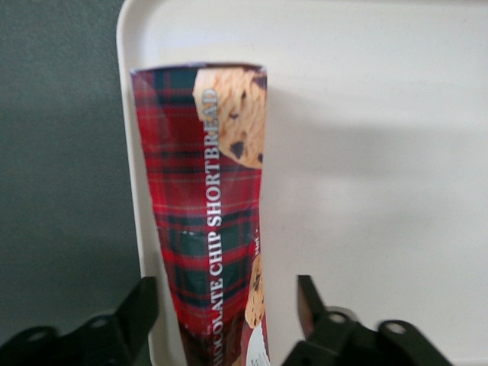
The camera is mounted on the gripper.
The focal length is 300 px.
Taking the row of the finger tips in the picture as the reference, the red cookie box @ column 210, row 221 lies above it.
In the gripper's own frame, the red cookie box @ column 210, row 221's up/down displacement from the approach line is 5 cm up.
